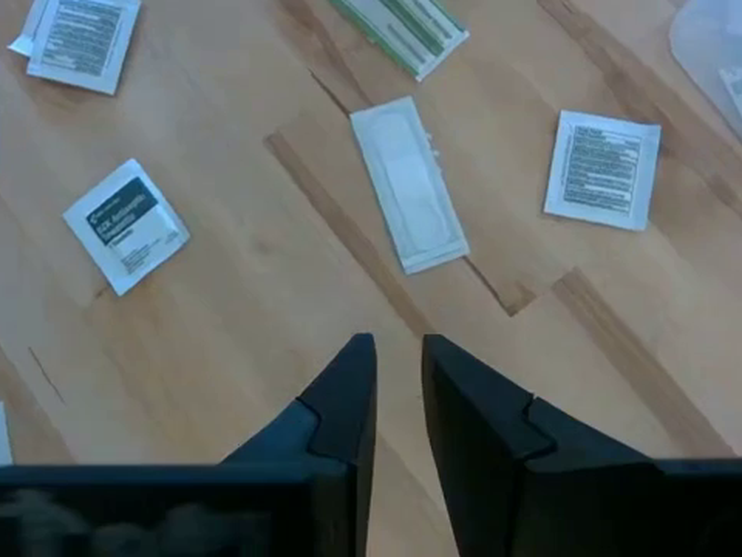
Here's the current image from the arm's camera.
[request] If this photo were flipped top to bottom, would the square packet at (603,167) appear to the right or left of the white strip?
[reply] right
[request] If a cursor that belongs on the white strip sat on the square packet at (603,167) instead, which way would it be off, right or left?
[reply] right
